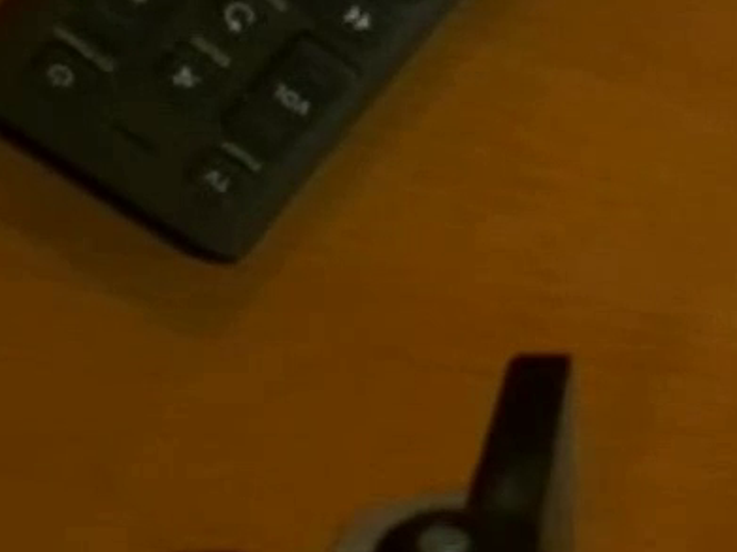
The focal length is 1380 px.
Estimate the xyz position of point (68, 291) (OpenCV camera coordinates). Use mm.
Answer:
(-50, 2, 260)

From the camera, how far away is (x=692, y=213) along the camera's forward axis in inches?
9.81

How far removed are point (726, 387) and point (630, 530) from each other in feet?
0.129

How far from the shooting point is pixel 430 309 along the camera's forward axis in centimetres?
26.1

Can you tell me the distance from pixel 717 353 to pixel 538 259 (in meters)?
0.042

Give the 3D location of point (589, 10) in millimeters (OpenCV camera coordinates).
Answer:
(37, -45, 230)

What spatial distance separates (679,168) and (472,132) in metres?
0.038

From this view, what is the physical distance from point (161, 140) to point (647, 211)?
0.086 m

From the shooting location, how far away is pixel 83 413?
10.75 inches

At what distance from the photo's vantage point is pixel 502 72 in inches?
9.28

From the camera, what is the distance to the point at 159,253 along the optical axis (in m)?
0.256

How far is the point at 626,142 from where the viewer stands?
24.2 centimetres

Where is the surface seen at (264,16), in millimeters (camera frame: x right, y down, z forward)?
(-14, -38, 209)

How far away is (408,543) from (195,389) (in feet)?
0.513

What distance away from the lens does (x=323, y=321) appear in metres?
0.263

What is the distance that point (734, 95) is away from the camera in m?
0.237

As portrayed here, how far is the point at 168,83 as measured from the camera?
0.214 m
